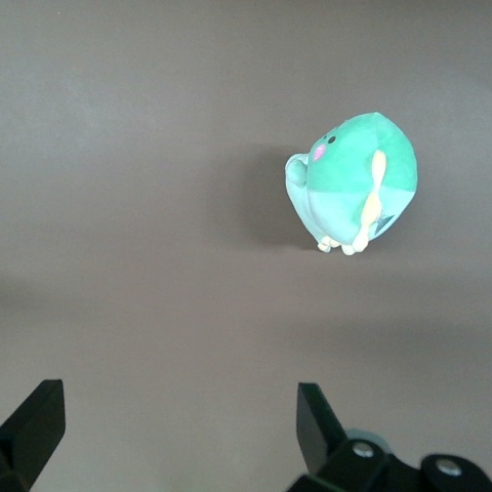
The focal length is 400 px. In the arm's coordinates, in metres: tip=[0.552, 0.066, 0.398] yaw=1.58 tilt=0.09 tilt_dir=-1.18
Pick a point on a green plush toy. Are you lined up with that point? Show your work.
Green plush toy: pixel (350, 189)
Going straight down, the gripper lands at: (225, 246)
Offset right in the picture ≈ 0.122 m
Offset up in the picture ≈ 0.080 m
Picture right, in the arm's axes = (cos(yaw), sin(yaw)) = (cos(1.58), sin(1.58)) = (-0.009, 1.000)
Picture up, in the arm's axes = (-sin(yaw), cos(yaw)) = (-1.000, -0.009)
Move = offset right · picture right + offset up · picture up = 0.122 · (-0.009, 1.000) + 0.080 · (-1.000, -0.009) = (-0.081, 0.121) m
New position = tip + move = (0.552, 0.066) + (-0.081, 0.121) = (0.471, 0.187) m
Length of the move = √((-0.081)² + 0.121²) = 0.146 m
Lined up (within 0.02 m)? 0.146 ≥ 0.02, so no
